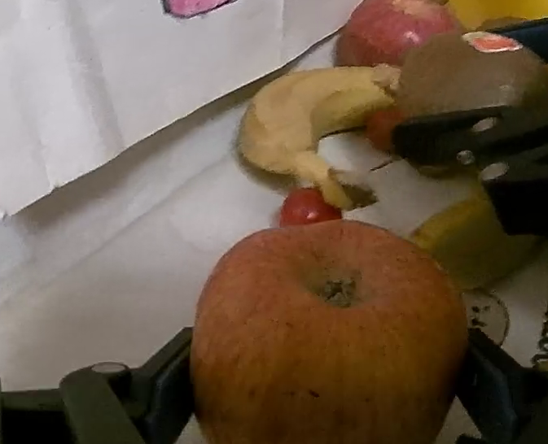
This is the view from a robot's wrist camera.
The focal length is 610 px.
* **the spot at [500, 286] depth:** 22 cm.
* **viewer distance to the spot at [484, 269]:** 22 cm.
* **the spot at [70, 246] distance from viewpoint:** 22 cm.
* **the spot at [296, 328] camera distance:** 12 cm.
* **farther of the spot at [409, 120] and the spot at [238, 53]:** The spot at [238, 53].
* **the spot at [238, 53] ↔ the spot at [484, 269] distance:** 14 cm.
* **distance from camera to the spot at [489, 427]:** 11 cm.
